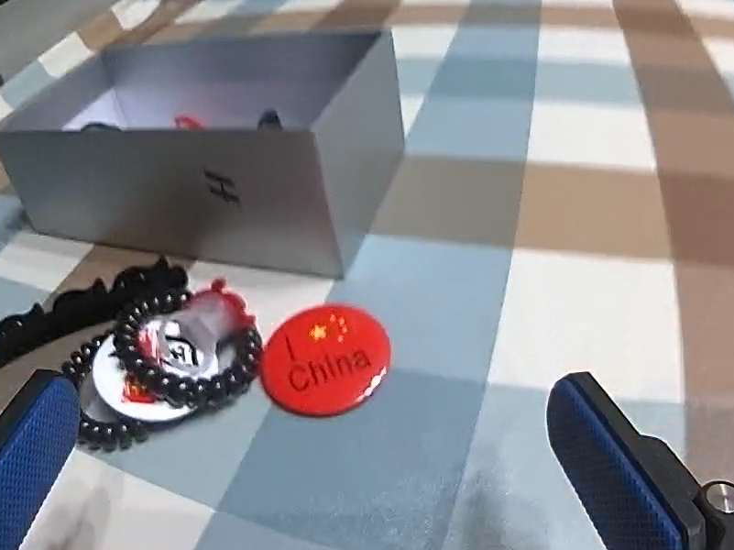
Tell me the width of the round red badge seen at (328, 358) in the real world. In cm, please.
4.1 centimeters.
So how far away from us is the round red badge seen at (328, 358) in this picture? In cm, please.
17.5 centimeters.
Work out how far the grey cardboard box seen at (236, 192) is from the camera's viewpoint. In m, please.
0.205 meters.
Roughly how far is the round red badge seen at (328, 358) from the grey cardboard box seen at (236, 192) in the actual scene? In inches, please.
2.7 inches.
